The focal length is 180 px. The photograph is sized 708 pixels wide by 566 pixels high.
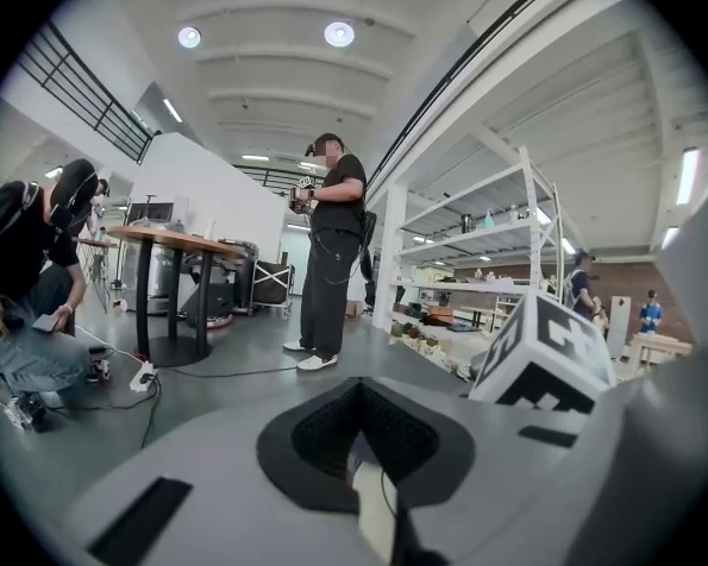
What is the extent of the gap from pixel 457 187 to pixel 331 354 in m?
3.387

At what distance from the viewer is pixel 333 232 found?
1.176 meters

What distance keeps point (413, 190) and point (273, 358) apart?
3531 millimetres

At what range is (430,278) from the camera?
1796 millimetres

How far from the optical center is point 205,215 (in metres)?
2.679

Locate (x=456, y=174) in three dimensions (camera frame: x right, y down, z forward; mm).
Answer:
(1637, -1767, 2411)

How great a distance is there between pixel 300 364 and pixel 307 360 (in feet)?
0.179

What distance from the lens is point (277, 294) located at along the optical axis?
235.7cm

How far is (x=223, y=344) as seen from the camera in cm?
124.0

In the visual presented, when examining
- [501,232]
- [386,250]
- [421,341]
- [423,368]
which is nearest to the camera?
[501,232]

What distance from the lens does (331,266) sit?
1184 mm

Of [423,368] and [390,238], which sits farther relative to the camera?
[390,238]

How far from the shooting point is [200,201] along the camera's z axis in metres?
2.633

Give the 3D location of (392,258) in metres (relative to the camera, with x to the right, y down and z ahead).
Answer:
(0.561, -0.362, 2.602)

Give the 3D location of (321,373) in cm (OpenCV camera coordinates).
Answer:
(-21.5, 60.7, 110.8)

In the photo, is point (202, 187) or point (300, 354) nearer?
point (300, 354)

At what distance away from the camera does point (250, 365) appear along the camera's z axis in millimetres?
1032

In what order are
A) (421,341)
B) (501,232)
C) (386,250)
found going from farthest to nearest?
1. (386,250)
2. (421,341)
3. (501,232)

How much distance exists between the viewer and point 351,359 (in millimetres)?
1398

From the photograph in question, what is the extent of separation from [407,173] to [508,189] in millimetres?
1591

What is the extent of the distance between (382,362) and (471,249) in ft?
4.753

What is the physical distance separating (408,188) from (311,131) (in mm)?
4621

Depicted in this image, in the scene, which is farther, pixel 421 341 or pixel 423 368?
pixel 421 341
